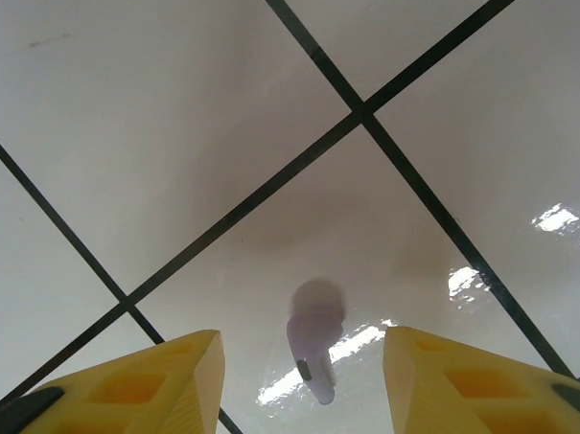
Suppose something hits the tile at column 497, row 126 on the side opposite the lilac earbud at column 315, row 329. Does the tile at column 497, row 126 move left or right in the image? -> left
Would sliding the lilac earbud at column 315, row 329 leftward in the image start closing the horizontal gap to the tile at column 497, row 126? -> no
